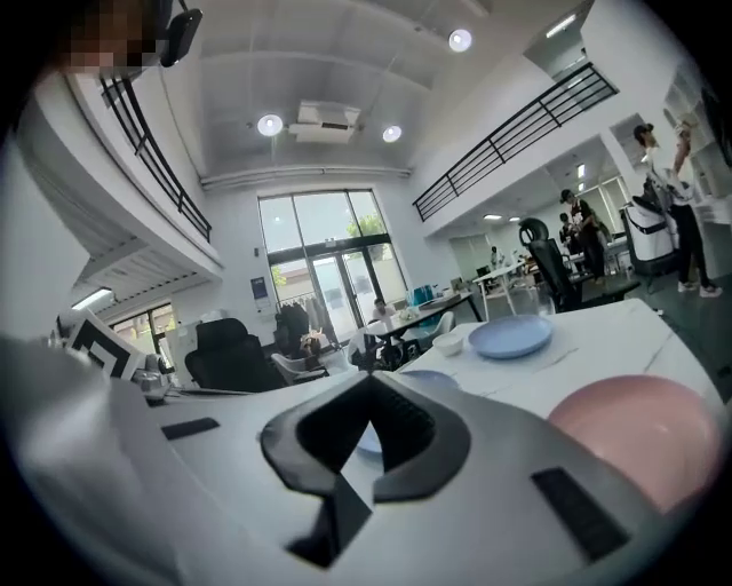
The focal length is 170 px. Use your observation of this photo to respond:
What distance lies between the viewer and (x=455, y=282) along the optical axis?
18.393 ft

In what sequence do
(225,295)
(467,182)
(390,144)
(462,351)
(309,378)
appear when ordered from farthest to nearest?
(390,144)
(467,182)
(225,295)
(309,378)
(462,351)

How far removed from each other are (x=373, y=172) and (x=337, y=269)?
10.773ft

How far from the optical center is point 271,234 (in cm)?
382.6

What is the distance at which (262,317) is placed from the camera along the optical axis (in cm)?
322.7

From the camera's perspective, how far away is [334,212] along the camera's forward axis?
465.0 cm

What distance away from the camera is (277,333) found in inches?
123.00

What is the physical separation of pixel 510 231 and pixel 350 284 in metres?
6.50

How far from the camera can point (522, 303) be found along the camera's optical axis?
263.5 cm

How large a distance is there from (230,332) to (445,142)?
606.7 centimetres

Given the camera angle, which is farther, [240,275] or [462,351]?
[240,275]

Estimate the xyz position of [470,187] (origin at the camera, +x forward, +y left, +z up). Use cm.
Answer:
(357.6, -243.1, 253.2)

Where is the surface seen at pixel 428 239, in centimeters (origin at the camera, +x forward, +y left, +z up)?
(553.0, -187.5, 166.2)

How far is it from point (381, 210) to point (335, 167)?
6.123 ft

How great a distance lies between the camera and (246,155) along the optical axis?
11.039 ft

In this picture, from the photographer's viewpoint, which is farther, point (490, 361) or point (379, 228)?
point (379, 228)

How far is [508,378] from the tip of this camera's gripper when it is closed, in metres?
0.37

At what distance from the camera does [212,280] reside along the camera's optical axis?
2837 millimetres

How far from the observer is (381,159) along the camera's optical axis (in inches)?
199.87

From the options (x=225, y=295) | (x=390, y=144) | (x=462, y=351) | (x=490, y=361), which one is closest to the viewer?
(x=490, y=361)

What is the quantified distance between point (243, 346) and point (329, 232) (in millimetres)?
4021

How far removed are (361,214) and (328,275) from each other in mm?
2212

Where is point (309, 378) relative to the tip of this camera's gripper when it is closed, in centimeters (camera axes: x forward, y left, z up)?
(88.6, 39.5, -51.5)

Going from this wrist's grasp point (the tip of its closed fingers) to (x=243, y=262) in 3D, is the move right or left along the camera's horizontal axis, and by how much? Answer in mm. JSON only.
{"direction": "left", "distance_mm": 2833}

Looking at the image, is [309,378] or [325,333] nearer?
[309,378]

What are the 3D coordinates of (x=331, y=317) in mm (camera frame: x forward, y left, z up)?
(4134, 1016, -699)

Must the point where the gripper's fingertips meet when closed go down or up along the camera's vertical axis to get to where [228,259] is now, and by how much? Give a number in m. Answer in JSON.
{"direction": "up", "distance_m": 0.709}
